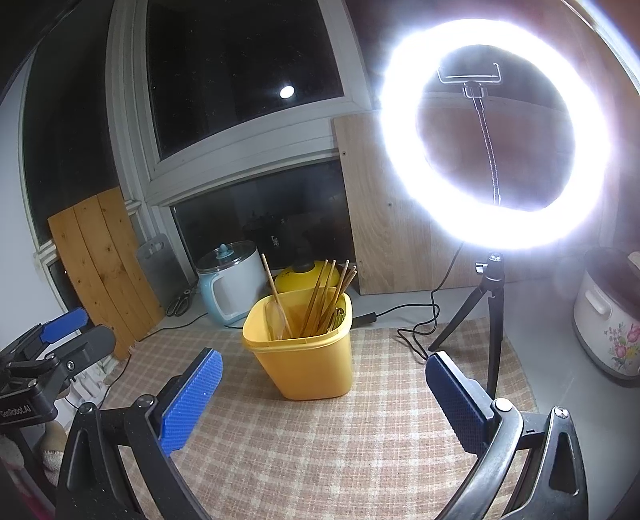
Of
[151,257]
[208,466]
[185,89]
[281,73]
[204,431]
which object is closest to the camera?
[208,466]

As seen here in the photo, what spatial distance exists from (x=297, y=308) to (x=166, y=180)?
599mm

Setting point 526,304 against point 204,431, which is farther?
point 526,304

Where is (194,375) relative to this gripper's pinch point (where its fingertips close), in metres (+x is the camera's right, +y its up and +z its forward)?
(-0.050, 0.000, -0.050)

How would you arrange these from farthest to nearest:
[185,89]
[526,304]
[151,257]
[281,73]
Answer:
1. [151,257]
2. [185,89]
3. [281,73]
4. [526,304]

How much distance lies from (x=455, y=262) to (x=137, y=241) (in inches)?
35.12

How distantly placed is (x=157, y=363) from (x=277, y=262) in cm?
46.0

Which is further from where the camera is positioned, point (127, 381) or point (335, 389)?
point (127, 381)

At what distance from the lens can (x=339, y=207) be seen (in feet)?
2.064

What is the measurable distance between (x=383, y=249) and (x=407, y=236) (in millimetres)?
63

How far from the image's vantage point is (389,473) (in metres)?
0.224

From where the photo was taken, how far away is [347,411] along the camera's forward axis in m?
0.326

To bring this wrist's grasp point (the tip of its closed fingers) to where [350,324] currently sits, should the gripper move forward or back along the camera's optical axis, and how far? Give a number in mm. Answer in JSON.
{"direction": "forward", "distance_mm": 169}

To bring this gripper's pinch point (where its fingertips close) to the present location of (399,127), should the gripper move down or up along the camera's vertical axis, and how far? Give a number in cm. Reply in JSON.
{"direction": "up", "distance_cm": 21.8}

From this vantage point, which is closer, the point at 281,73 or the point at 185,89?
the point at 281,73

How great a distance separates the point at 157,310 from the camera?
0.661 m

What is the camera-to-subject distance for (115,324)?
19.62 inches

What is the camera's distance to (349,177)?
19.31 inches

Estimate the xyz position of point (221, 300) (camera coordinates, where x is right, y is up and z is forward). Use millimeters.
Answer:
(-235, -53, 541)

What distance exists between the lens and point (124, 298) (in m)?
0.541

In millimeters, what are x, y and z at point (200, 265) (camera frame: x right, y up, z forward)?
(-305, 31, 562)

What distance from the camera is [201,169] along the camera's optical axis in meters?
0.568

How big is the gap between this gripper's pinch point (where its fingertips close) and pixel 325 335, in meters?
0.151

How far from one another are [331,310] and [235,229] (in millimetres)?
506

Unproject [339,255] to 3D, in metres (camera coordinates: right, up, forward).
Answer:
(0.050, 0.065, 0.702)

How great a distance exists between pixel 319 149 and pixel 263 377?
49.0 cm

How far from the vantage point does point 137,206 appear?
0.617 metres
